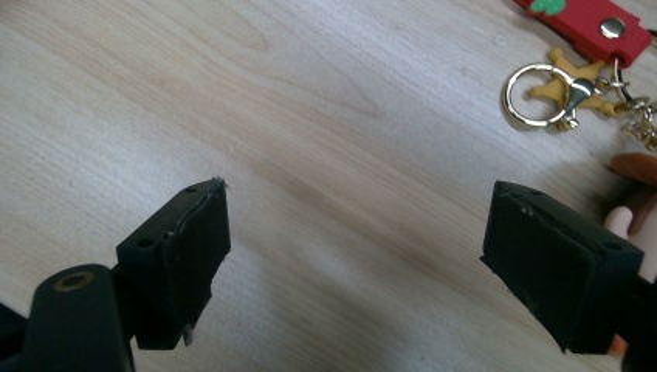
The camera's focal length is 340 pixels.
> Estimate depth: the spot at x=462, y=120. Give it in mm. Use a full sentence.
The distance between the lens and the spot at x=462, y=120 is 124mm.
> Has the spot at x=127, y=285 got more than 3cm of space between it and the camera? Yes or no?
yes
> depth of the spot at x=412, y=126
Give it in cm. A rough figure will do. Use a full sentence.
The spot at x=412, y=126 sits 12cm from the camera.
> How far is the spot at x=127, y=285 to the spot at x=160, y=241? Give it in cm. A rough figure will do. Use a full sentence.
The segment joining the spot at x=127, y=285 and the spot at x=160, y=241 has a length of 1cm.
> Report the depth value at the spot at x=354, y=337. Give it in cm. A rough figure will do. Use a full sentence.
From the lens, the spot at x=354, y=337 is about 12cm away.
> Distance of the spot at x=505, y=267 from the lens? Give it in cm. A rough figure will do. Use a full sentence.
The estimated depth of the spot at x=505, y=267 from the camera is 9cm.
